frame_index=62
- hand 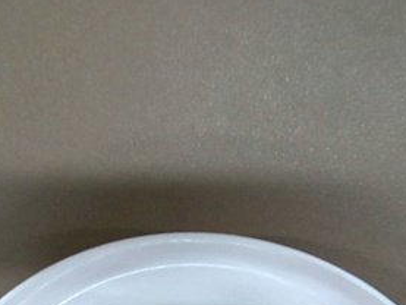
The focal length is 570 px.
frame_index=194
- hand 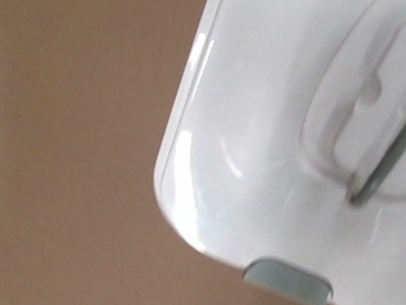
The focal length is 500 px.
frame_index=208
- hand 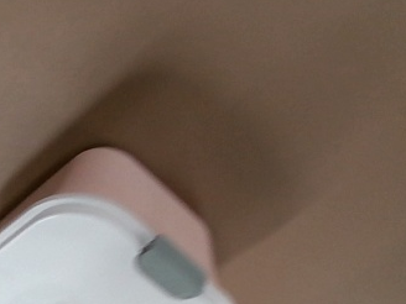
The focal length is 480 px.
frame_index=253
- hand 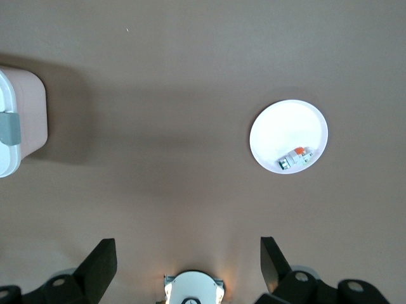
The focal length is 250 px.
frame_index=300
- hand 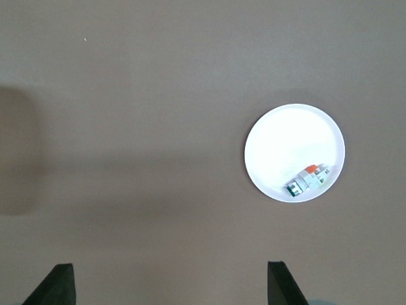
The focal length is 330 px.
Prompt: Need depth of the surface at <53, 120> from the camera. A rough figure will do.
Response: 63 centimetres

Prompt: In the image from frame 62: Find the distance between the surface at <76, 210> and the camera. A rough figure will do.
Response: 19 centimetres

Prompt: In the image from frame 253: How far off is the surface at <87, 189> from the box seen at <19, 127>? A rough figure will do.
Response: 26 centimetres

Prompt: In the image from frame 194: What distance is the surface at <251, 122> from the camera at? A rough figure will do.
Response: 30 centimetres

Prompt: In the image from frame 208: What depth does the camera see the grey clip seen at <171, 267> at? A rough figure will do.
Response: 39 centimetres

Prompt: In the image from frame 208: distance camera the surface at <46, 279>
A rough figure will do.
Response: 41 centimetres

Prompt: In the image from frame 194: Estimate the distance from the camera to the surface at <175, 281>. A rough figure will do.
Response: 61 centimetres

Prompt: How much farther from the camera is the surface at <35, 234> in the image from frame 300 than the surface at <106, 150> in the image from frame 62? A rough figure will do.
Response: 47 centimetres

